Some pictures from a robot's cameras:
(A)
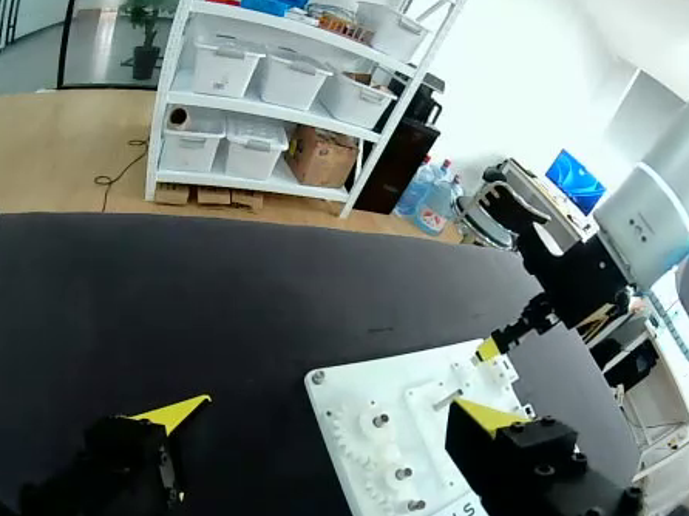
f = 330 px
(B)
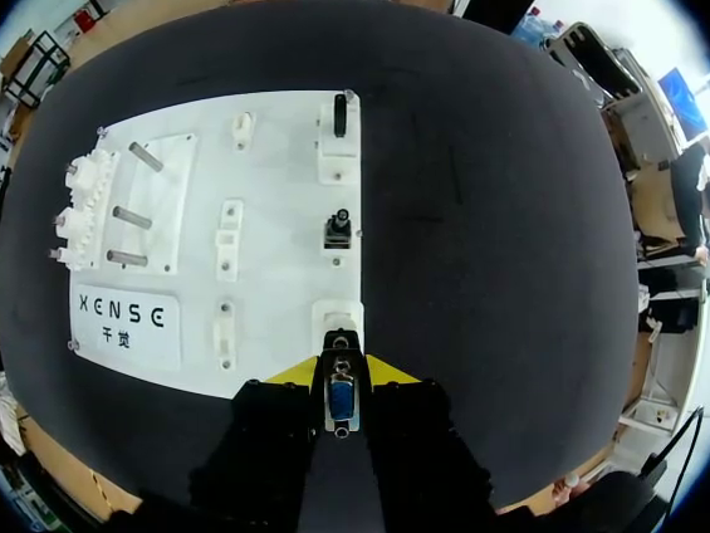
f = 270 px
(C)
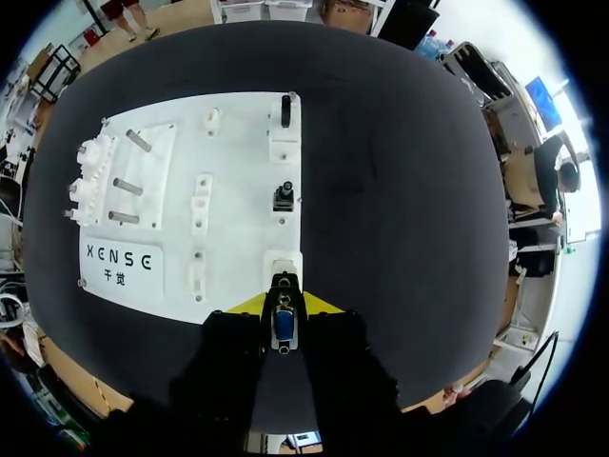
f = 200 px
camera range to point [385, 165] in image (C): 0.7 ft
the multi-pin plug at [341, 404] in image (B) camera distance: 0.3 ft
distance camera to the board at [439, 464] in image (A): 0.9 ft
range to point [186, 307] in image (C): 0.5 ft
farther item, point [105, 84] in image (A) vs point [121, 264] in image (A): point [105, 84] in image (A)
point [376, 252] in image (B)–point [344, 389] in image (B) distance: 0.4 ft
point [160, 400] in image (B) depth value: 0.5 ft
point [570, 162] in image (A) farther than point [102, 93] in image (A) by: 2.4 ft
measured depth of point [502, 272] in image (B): 0.7 ft
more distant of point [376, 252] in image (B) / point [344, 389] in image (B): point [376, 252] in image (B)
